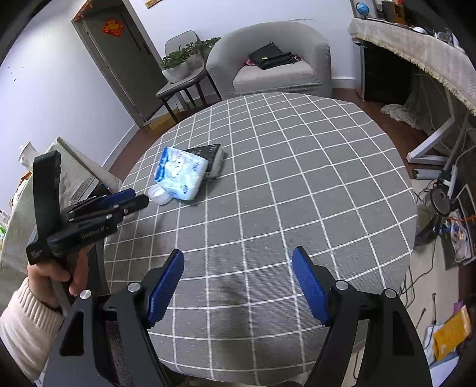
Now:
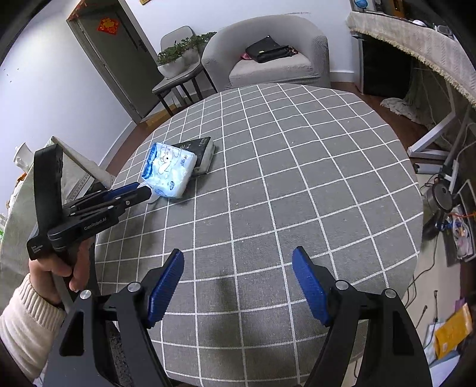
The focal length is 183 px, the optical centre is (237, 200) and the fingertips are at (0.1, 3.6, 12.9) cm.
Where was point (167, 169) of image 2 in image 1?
[179, 173]
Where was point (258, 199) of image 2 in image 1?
[266, 202]
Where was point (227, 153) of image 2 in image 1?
[236, 159]
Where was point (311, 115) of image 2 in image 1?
[314, 125]
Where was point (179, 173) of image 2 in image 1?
[191, 177]
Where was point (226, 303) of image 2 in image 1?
[237, 297]
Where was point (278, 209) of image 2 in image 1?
[284, 212]
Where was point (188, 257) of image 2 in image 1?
[195, 256]
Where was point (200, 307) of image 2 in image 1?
[212, 302]
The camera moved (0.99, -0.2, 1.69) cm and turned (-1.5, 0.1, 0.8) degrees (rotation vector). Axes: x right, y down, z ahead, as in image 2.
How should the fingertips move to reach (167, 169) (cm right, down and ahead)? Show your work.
Match in image 1: (179, 173)
Lens distortion: too large to triangulate
Depth ≈ 21.0 cm
Right of the camera ≈ -8.6 cm
Down from the camera ≈ -3.8 cm
Offset = (right, down, depth) − fingertips = (-8.6, -3.8, 21.0) − (0.1, 3.6, 12.9) = (-8.7, -7.4, 8.1) cm
Between the fingers? no
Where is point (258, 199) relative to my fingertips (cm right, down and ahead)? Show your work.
Match in image 1: (266, 202)
Lens distortion: small
Without the rotation = (266, 202) rotated by (1.5, -0.1, -0.8) degrees = (266, 197)
Disparity in x = 266 − 258 = 8 px, too small to triangulate
Depth ≈ 18.3 cm
Right of the camera = (x − centre x) × depth ÷ focal length = (258 − 237) × 18.3 ÷ 183 = 2.1 cm
Down from the camera = (y − centre y) × depth ÷ focal length = (199 − 200) × 18.3 ÷ 183 = -0.1 cm
Offset = (right, down, depth) − fingertips = (2.1, -0.1, 18.3) − (0.1, 3.6, 12.9) = (2.0, -3.7, 5.4) cm
Between the fingers? no
